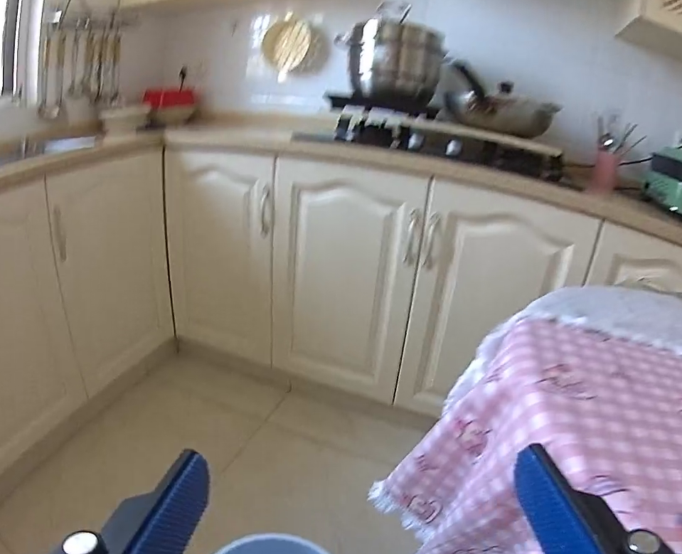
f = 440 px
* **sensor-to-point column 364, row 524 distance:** 93.7 cm
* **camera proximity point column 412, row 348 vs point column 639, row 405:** point column 639, row 405
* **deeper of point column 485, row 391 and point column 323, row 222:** point column 323, row 222
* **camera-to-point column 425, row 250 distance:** 105.1 cm
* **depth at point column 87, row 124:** 146.9 cm
